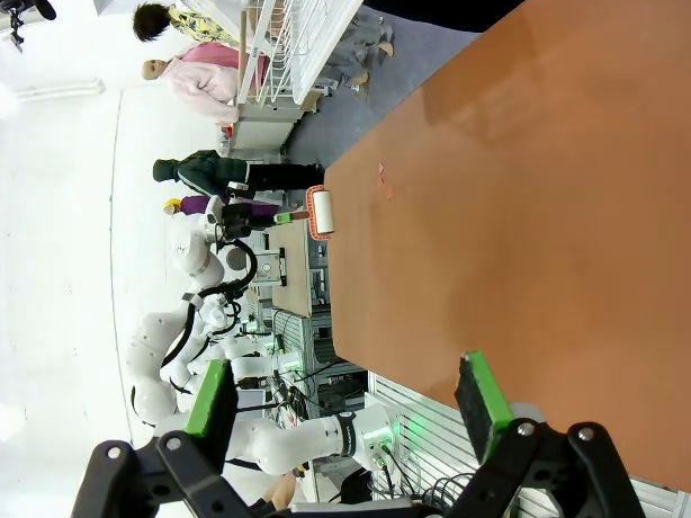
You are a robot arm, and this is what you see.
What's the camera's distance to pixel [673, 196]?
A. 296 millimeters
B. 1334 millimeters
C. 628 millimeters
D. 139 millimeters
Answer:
A. 296 millimeters
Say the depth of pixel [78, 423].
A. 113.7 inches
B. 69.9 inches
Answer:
A. 113.7 inches
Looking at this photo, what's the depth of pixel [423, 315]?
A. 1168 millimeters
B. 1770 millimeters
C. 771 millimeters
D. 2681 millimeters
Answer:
C. 771 millimeters
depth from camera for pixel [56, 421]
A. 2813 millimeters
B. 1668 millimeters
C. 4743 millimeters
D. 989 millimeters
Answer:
A. 2813 millimeters
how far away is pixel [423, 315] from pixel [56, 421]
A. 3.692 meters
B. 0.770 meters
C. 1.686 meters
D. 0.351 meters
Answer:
A. 3.692 meters
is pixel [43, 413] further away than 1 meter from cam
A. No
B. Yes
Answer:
B. Yes
